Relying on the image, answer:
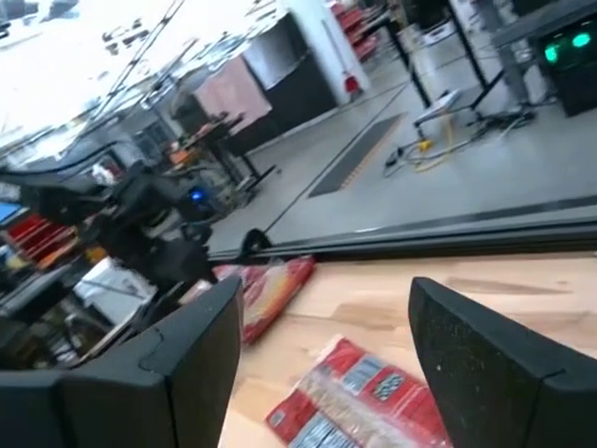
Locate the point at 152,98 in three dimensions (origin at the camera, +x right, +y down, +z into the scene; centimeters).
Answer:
(-184.9, -158.2, 500.4)

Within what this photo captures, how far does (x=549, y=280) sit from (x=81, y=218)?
0.541 meters

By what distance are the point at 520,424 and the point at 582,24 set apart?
310.7 centimetres

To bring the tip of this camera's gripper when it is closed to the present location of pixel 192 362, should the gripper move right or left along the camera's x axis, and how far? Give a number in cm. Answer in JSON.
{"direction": "left", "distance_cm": 2.7}

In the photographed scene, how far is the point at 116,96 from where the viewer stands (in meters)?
4.886

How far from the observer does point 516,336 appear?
7.0 cm

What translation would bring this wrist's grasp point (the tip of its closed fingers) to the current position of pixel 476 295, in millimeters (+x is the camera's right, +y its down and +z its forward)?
(153, 45, 252)

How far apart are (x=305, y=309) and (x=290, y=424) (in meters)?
0.184

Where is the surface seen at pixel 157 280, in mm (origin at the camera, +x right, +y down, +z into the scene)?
(-203, 81, 568)

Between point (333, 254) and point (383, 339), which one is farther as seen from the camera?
point (333, 254)

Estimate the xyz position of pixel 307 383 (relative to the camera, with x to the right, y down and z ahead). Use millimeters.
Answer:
(9, 148, 368)

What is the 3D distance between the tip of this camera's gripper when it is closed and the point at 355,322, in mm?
334

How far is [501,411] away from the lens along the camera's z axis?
0.215ft

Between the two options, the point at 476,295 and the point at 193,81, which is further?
the point at 193,81

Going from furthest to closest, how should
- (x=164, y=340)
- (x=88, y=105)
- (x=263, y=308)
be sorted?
(x=88, y=105), (x=263, y=308), (x=164, y=340)

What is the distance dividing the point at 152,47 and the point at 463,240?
17.477 ft

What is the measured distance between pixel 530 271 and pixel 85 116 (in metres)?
5.444

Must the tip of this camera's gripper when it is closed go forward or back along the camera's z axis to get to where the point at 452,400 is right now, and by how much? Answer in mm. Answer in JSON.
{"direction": "back", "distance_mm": 28}

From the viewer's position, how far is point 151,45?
484.3 centimetres

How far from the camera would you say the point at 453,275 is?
402mm

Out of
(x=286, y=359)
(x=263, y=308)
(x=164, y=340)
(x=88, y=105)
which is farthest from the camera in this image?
(x=88, y=105)

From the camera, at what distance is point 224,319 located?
0.084 metres

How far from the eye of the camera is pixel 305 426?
12.81 inches

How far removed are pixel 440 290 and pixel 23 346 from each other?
2.457 feet

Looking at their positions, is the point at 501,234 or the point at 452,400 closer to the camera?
the point at 452,400

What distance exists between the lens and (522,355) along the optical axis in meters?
0.064

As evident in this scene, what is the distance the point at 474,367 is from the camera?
7.3 cm
